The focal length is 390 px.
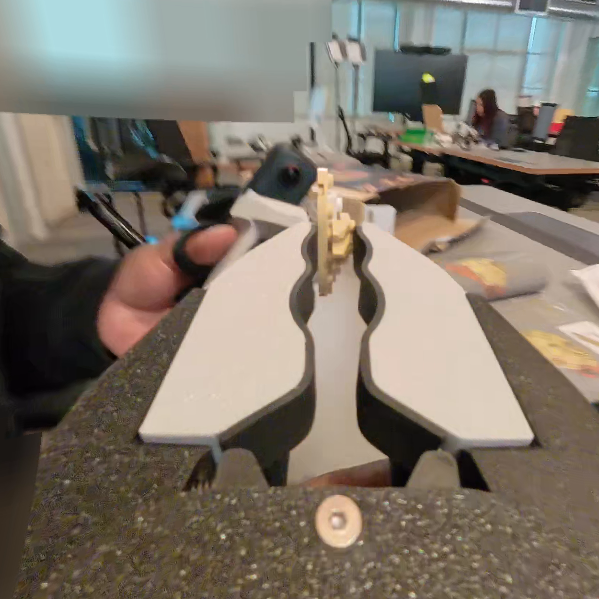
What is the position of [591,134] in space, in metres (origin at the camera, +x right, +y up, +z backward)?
(2.252, 1.274, -2.634)

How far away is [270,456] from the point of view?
7.8 cm

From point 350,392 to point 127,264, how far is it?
182 mm

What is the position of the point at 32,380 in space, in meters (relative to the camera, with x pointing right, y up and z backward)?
(-0.193, -0.056, -0.313)

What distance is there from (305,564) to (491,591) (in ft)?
0.070

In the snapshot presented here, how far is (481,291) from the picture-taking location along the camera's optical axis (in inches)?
14.85

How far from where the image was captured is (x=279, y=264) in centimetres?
10.4

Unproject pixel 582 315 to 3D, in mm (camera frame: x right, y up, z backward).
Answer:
(289, -15, -370)

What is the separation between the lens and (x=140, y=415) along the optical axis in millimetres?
72

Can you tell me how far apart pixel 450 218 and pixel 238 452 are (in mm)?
693

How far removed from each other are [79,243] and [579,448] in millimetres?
3455

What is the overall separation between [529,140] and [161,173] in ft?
13.035

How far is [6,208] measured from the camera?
9.809ft

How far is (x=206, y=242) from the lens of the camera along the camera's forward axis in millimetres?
208

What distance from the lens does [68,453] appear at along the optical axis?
6.7 centimetres

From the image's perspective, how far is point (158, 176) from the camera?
0.663 m

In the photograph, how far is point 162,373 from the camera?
7.9 cm
